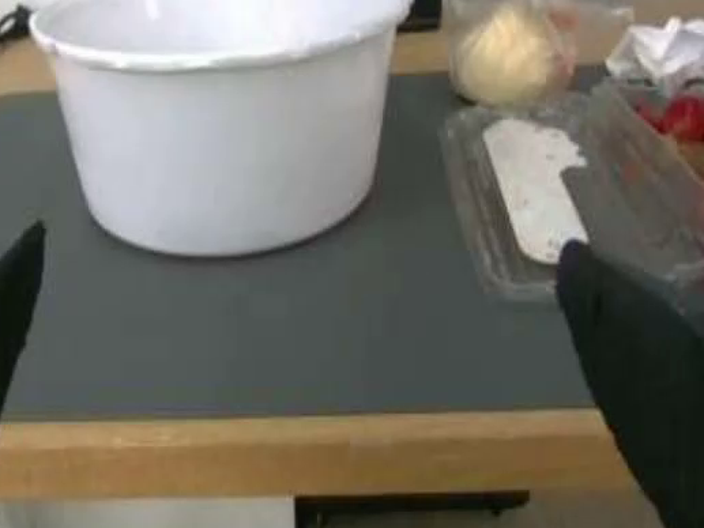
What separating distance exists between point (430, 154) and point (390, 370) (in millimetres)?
207

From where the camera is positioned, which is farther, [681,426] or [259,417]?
[259,417]

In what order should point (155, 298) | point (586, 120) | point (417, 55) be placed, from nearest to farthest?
point (155, 298) < point (586, 120) < point (417, 55)

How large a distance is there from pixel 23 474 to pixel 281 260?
155 mm

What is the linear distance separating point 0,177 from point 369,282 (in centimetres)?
27.7

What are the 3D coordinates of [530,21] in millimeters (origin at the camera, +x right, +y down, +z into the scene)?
(132, -138, 528)

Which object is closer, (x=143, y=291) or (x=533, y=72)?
(x=143, y=291)

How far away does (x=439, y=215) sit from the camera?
15.94 inches

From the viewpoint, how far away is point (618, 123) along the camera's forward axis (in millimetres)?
451

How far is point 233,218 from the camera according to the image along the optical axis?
13.49 inches

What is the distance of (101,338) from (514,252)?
21.8 centimetres

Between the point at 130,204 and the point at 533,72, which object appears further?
the point at 533,72

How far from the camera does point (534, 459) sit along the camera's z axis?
274 mm

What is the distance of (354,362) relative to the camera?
29.6 cm

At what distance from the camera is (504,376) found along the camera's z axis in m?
0.294

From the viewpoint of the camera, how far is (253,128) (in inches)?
12.69

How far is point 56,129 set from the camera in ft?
1.673

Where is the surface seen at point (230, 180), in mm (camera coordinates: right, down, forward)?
(-62, -32, 332)

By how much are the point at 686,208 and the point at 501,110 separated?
15.7cm

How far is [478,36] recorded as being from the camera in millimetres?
541

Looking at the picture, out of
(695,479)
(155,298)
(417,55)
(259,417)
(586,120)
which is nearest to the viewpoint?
(695,479)

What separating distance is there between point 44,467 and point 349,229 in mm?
196

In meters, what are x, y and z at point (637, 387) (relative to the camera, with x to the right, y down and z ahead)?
(0.043, 0.014, 0.109)
